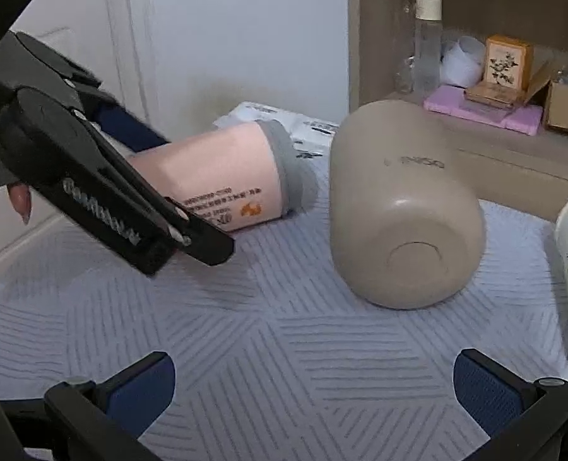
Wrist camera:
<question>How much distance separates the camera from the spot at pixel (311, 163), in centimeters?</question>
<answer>35cm</answer>
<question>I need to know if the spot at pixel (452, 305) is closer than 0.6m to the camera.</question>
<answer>yes</answer>
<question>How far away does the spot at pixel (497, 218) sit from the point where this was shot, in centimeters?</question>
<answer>29cm</answer>
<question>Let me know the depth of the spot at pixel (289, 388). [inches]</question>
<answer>8in</answer>
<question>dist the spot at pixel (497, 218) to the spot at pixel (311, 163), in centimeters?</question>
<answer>14cm</answer>
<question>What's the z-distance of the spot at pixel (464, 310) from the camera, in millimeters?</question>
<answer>226mm</answer>
